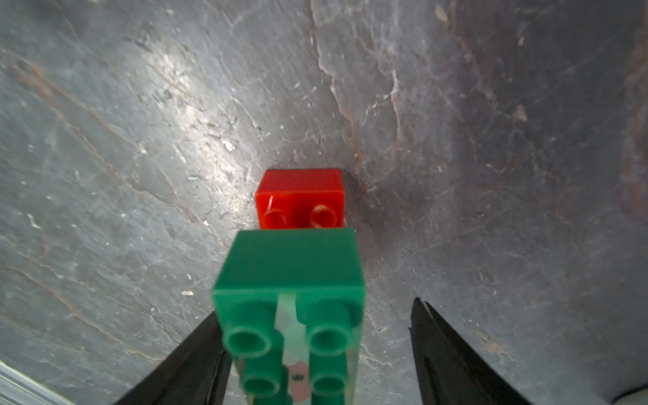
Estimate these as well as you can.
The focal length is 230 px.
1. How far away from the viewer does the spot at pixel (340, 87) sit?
The spot at pixel (340, 87) lies at roughly 102 millimetres from the camera.
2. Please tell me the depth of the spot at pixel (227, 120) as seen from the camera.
The scene depth at the spot at pixel (227, 120) is 108 millimetres.
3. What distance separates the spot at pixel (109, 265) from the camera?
The spot at pixel (109, 265) is at a depth of 145 millimetres.
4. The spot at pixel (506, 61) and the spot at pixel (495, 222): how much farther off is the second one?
Relative to the camera, the spot at pixel (495, 222) is deeper than the spot at pixel (506, 61) by 32 millimetres.
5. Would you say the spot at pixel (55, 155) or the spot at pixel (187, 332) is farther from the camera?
In this photo, of the spot at pixel (55, 155) and the spot at pixel (187, 332), the more distant one is the spot at pixel (187, 332).
